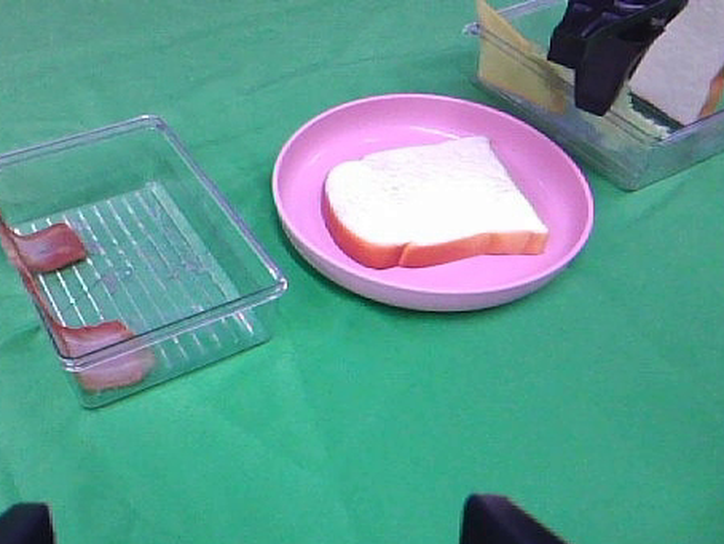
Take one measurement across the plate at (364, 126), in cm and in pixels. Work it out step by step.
Real size ≈ 20.7 cm
Edges: (275, 202), (592, 202)
Size in pixels = 592 − 275 = 317 px
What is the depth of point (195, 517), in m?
0.399
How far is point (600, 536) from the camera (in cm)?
39.6
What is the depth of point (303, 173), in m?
0.560
